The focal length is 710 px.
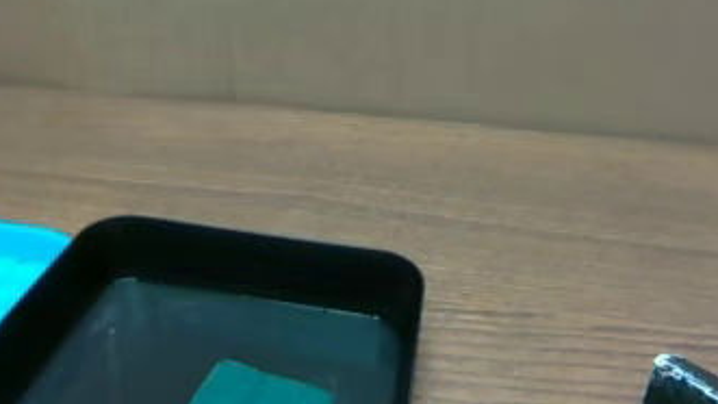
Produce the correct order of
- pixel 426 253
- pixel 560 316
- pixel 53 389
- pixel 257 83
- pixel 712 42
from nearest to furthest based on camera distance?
1. pixel 53 389
2. pixel 560 316
3. pixel 426 253
4. pixel 712 42
5. pixel 257 83

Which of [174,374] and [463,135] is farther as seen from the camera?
[463,135]

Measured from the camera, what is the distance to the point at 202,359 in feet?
1.173

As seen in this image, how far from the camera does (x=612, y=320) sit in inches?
16.09

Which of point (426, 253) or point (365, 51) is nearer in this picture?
point (426, 253)

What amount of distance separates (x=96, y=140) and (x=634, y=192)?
421 mm

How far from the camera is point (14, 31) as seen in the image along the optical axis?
2.061ft

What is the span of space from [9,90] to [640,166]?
1.864 feet

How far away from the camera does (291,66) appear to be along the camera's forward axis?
0.612 meters

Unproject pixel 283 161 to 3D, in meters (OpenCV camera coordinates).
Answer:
(-0.060, -0.032, 0.551)

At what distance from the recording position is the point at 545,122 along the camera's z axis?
2.010 feet

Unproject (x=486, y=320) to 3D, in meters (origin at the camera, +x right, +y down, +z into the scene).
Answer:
(0.069, 0.064, 0.404)

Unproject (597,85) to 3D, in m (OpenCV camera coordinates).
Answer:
(0.195, -0.096, 0.588)

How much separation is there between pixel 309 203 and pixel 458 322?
14.7 cm

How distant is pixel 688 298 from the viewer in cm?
43.0

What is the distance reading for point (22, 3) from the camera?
610 mm

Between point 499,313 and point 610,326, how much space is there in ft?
0.195

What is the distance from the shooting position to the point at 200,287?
1.309ft

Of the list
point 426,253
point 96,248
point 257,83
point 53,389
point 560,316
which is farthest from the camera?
point 257,83

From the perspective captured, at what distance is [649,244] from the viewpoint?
0.478 m

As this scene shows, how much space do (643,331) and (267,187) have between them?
0.848ft

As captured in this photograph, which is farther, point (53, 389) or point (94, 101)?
point (94, 101)

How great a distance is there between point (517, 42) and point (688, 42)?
12.9cm
